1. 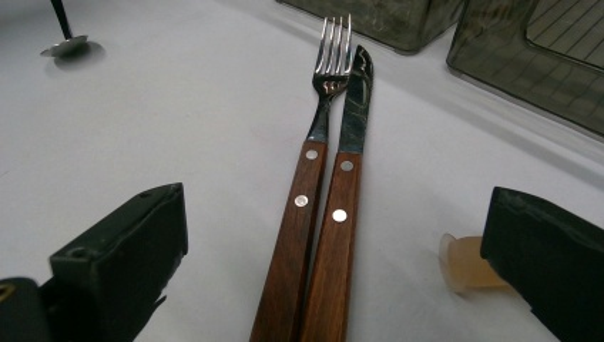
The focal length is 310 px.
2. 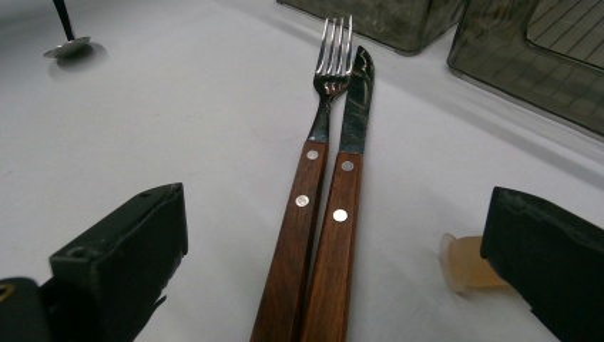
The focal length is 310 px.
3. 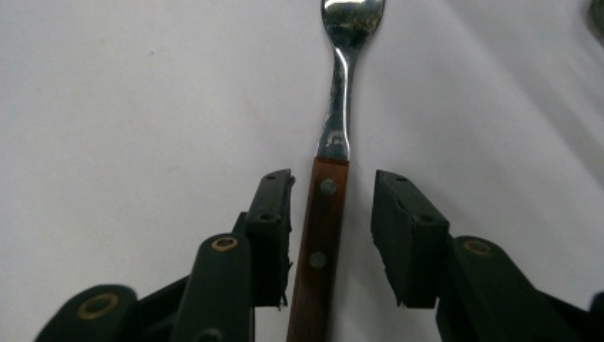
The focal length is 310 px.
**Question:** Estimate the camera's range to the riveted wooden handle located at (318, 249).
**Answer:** About 95 millimeters.

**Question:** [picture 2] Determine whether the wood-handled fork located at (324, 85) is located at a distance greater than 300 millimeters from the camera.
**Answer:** No.

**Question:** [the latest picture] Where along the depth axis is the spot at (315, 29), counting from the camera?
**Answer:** About 120 millimeters.

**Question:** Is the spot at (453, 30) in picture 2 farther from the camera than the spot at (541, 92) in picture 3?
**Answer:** Yes.

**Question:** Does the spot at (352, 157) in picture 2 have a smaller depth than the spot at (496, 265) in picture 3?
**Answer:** No.

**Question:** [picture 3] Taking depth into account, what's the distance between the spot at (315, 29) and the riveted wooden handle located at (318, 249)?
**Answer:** About 83 millimeters.

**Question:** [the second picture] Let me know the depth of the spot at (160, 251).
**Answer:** About 69 millimeters.

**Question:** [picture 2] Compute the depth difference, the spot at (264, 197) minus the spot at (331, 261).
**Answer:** About 34 millimeters.

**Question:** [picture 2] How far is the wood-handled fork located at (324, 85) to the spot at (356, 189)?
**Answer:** About 83 millimeters.

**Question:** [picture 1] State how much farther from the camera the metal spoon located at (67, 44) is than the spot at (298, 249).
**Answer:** About 116 millimeters.

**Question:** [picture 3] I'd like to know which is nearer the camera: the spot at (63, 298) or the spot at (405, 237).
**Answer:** The spot at (405, 237).

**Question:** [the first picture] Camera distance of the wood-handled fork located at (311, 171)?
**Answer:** About 146 millimeters.

